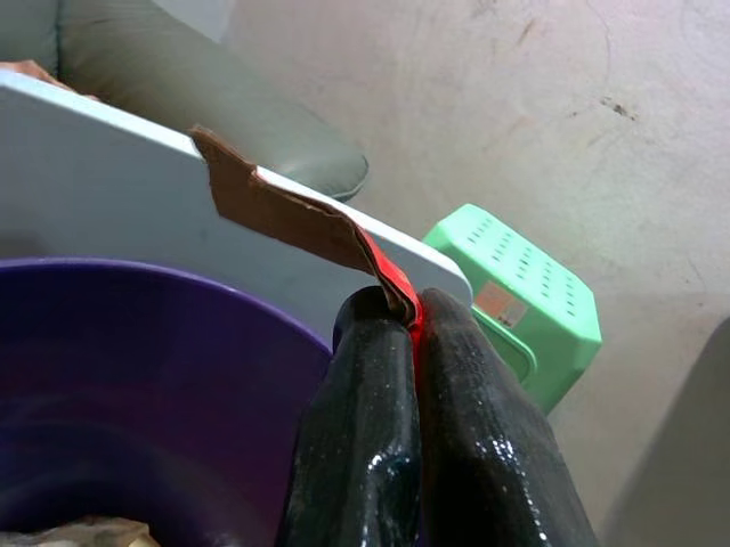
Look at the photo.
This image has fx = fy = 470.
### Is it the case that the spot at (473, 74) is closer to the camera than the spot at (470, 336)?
No

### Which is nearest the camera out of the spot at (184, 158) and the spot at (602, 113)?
The spot at (184, 158)

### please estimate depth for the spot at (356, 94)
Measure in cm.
Roughly 101.8 cm

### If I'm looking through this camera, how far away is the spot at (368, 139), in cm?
Roughly 101.1 cm

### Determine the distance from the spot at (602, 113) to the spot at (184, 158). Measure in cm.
Roughly 74.6 cm

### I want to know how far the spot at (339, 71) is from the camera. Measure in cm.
Roughly 103.7 cm

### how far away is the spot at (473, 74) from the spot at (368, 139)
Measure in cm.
Roughly 25.5 cm

